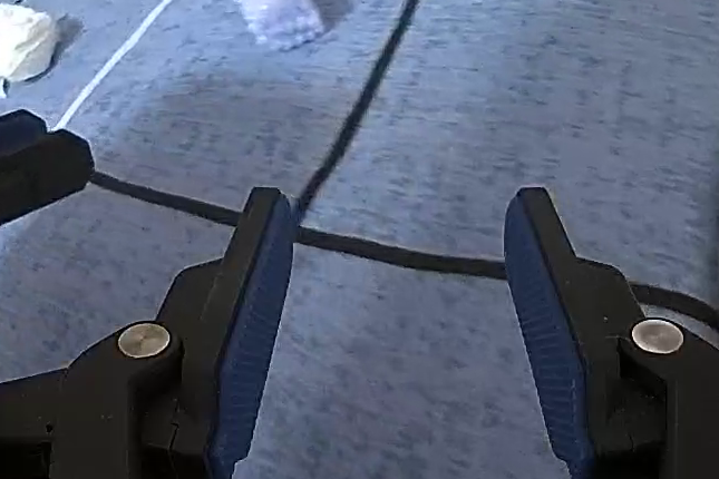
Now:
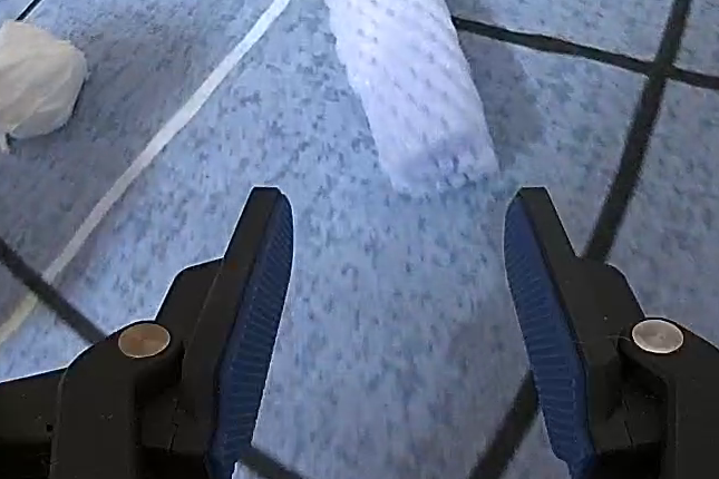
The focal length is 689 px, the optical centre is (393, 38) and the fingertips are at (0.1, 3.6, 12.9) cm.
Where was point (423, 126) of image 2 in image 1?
[279, 17]
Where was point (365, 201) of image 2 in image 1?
[244, 62]
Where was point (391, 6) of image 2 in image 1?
out of view
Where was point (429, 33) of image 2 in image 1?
out of view
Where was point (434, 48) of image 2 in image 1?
out of view
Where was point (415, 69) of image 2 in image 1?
out of view
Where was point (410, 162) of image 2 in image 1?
[271, 36]
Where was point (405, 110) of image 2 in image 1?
[267, 10]
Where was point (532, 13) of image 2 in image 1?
out of view
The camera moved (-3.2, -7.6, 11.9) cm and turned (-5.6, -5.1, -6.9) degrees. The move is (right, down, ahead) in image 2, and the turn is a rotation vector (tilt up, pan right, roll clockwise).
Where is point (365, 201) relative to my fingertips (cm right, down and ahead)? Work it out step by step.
Match in image 1: (244, 62)
Lens distortion: small
With the camera's turn undone = (244, 62) rotated by (5.6, 5.1, 6.9) degrees = (309, -19)
Shift in y = -19 − 201 = -220 px
Pixels from centre = -19 − 38 = -57 px
Depth = (focal length × move down − pixels from centre × move ahead) / shift = (689 × (-7.6) − (-57) × 11.9) / (-220) = (-5236.4 − (-678.3)) / (-220) = -4558.1 / (-220) = 20.7 cm
Right of the camera = (x − centre x) × depth / focal length = (365 − 393) × 20.7 / 689 = -0.8 cm
Down from the camera = (y − centre y) × depth / focal length = (201 − 38) × 20.7 / 689 = 4.9 cm
From the fingertips = (right, down, depth) − fingertips = (-0.8, 4.9, 20.7) − (0.1, 3.6, 12.9) = (-0.9, 1.3, 7.8) cm
Between the fingers? no
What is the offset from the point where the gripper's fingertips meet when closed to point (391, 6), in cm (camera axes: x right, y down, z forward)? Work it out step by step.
Match in image 1: out of view, so can't triangulate
Estimated depth ≈ 22.4 cm
Right of the camera = (x − centre x) × depth / focal length = (391 − 393) × 22.4 / 689 = -0.1 cm
Down from the camera = (y − centre y) × depth / focal length = (6 − 38) × 22.4 / 689 = -1.0 cm
From the fingertips = (right, down, depth) − fingertips = (-0.1, -1.0, 22.4) − (0.1, 3.6, 12.9) = (-0.2, -4.6, 9.5) cm
Between the fingers? no
